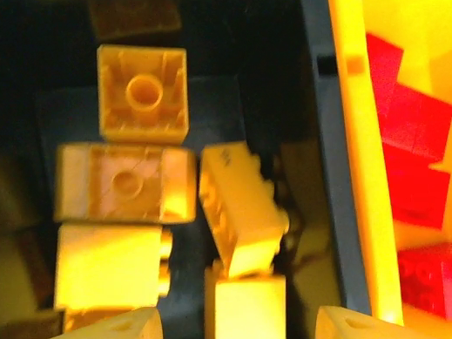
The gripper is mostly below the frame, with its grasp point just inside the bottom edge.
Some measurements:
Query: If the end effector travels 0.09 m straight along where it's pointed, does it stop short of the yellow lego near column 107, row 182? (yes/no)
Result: No
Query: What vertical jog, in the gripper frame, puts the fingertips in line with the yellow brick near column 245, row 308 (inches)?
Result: Down 1.3 in
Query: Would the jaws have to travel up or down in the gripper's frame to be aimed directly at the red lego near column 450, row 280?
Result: Down
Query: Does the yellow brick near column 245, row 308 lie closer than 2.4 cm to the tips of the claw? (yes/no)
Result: No
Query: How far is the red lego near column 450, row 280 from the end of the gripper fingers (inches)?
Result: Approximately 5.3 in
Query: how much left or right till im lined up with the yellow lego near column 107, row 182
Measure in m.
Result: Left 0.054 m
